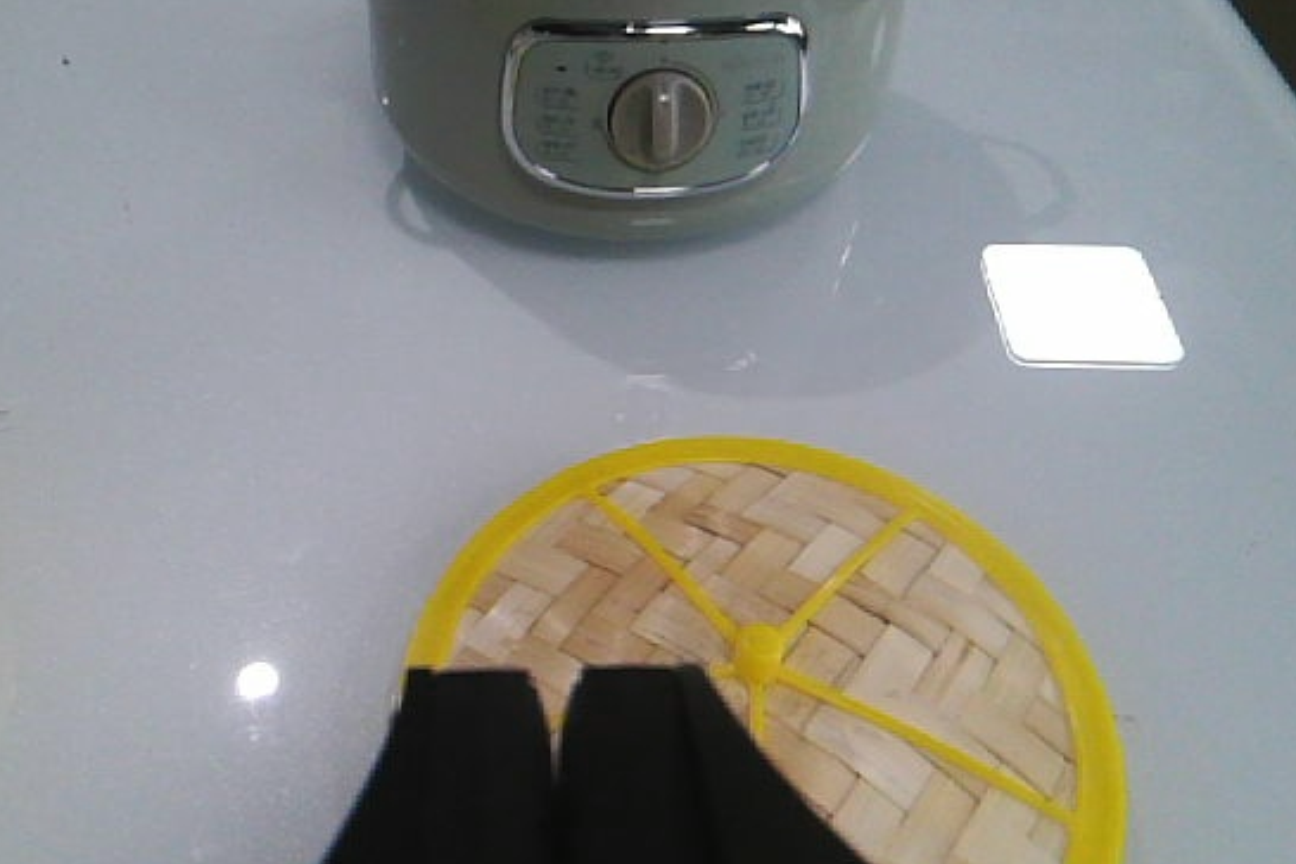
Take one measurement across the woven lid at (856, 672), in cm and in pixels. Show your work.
Real size ≈ 20.8 cm
Edge pixels: (519, 501), (1122, 807)
Size in the image = √((1122 - 519)² + (807 - 501)²) = 676 px
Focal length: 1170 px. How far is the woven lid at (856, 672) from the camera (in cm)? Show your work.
Depth = focal length · real size / size in the image = 1170 · 20.8 / 676 = 36.0 cm
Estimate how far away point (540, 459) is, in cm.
45.3
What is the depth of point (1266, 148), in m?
0.587
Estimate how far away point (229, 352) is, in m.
0.493
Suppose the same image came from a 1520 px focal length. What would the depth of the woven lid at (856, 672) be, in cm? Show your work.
Depth = focal length · real size / size in the image = 1520 · 20.8 / 676 = 46.8 cm
